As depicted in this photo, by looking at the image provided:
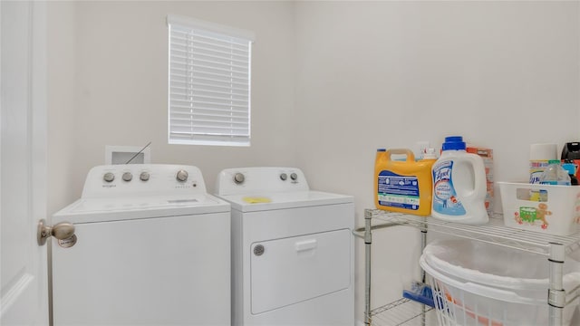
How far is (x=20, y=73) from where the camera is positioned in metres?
0.64

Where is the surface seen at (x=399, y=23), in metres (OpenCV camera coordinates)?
(0.56, -0.72, 1.56)

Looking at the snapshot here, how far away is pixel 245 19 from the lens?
7.18 ft

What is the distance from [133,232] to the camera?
1111mm

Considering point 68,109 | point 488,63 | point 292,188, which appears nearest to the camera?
point 488,63

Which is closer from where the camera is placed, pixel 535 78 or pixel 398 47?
pixel 535 78

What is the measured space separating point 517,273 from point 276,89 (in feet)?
6.01

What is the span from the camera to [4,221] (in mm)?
546

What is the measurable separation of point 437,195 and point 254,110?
5.05 feet

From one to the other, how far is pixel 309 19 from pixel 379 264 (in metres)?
1.73

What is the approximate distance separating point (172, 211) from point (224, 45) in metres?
1.40

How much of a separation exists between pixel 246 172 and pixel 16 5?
134 cm

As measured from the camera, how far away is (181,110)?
6.61 ft

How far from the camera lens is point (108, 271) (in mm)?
1070

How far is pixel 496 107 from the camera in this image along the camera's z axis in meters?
1.18

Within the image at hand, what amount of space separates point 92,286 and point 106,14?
1.53m

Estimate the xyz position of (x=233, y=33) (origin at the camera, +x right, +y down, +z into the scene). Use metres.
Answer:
(-0.40, -0.91, 2.13)

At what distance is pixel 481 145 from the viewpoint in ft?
3.99

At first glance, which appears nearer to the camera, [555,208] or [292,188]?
[555,208]

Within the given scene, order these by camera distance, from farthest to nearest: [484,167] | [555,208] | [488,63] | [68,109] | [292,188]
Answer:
1. [292,188]
2. [68,109]
3. [488,63]
4. [484,167]
5. [555,208]

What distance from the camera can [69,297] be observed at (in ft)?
3.37

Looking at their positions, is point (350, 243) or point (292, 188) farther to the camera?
point (292, 188)

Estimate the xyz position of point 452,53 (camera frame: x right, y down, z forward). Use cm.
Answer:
(71, -48, 133)
